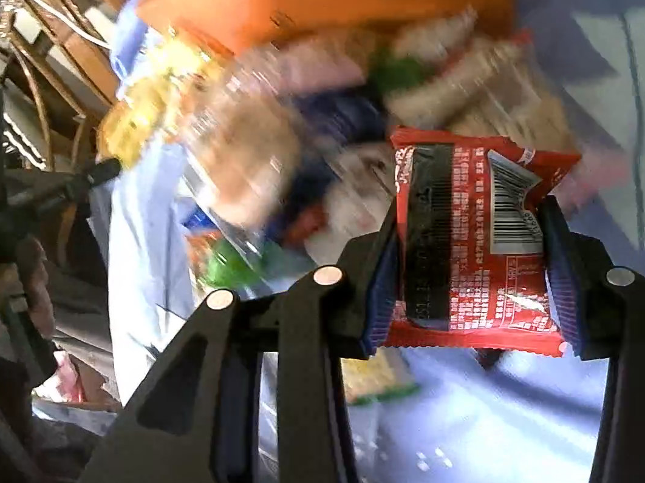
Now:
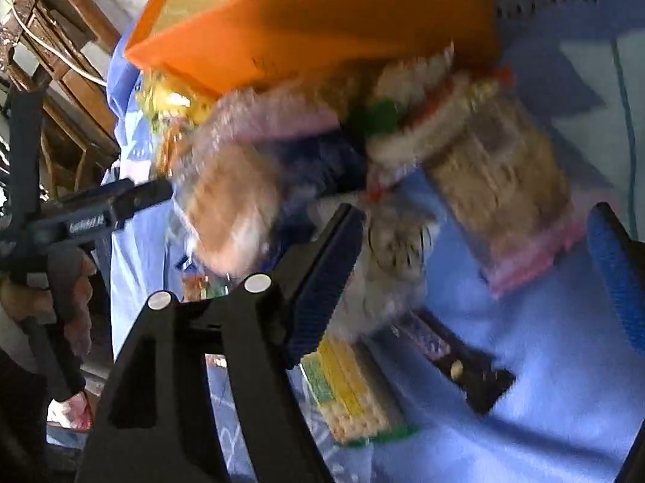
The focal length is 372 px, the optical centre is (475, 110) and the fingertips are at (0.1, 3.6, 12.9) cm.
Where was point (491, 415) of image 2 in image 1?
[496, 371]
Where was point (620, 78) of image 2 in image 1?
[629, 51]
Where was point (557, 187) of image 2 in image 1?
[569, 146]
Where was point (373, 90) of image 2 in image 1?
[391, 50]
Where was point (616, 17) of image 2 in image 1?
out of view
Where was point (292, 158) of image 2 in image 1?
[312, 110]
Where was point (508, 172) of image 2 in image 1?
[523, 130]
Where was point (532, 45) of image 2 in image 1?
[547, 14]
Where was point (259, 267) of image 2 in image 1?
[278, 219]
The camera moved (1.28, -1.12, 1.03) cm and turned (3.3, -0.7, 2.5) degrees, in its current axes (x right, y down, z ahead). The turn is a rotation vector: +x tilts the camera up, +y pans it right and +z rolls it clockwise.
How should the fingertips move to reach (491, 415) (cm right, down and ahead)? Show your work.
Match in image 1: (496, 371)
Lens distortion: too large to triangulate
Estimated depth ~ 15.8 cm
Right of the camera ~ 0.9 cm
Down from the camera ~ 17.3 cm
From the fingertips = (right, down, depth) - fingertips = (0.9, 17.3, 15.8) - (0.1, 3.6, 12.9) = (0.8, 13.7, 2.9) cm
Between the fingers? no
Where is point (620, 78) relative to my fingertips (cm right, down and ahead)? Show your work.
Match in image 1: (629, 51)
Lens distortion: too large to triangulate
Estimated depth ~ 22.6 cm
Right of the camera ~ 9.3 cm
Down from the camera ~ -2.1 cm
From the fingertips = (right, down, depth) - fingertips = (9.3, -2.1, 22.6) - (0.1, 3.6, 12.9) = (9.2, -5.7, 9.7) cm
Between the fingers? no
